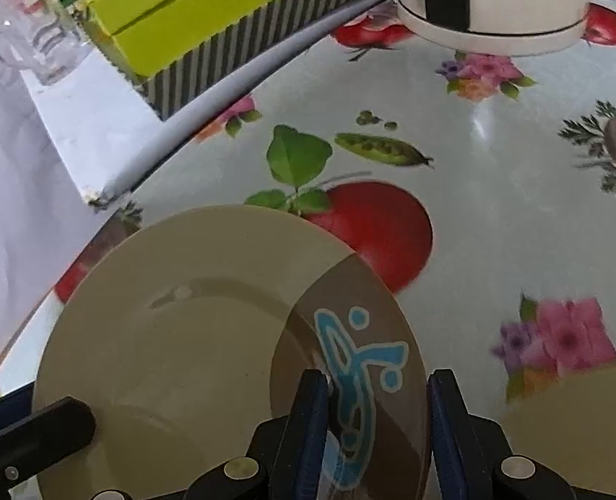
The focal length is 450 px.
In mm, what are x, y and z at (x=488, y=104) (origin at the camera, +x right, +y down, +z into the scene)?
(99, -83, 225)

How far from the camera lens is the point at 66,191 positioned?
96.1cm

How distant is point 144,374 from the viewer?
14.5 centimetres

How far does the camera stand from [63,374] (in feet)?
0.478

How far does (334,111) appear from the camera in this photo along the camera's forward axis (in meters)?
0.254

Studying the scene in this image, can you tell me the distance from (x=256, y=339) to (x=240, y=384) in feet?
0.051

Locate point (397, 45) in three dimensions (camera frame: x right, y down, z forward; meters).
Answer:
(0.056, -0.139, 0.273)

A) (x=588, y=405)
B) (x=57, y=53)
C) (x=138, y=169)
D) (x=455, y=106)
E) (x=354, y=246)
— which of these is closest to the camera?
(x=588, y=405)

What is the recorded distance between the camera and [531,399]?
130 millimetres

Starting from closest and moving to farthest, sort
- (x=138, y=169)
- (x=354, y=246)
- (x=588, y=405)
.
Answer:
(x=588, y=405)
(x=354, y=246)
(x=138, y=169)

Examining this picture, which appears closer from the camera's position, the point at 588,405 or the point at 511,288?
the point at 588,405

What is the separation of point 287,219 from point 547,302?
111 mm

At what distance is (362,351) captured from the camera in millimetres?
120

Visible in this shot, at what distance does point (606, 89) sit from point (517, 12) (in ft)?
0.235

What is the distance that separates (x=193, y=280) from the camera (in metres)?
0.149

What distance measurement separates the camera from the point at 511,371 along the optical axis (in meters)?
0.155

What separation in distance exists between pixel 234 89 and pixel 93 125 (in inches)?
5.18

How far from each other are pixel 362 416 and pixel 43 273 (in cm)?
116.3

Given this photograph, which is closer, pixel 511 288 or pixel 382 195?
pixel 511 288

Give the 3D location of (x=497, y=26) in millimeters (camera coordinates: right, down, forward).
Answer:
(111, -139, 229)

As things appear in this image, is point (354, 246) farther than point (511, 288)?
Yes

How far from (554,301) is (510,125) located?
0.103 m

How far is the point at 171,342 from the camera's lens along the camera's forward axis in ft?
0.478
